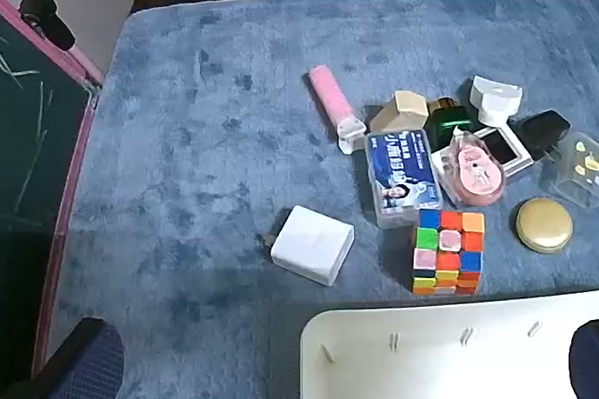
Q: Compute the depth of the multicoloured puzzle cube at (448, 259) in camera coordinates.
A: About 39.6 centimetres
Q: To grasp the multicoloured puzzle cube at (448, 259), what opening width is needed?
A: About 5.3 centimetres
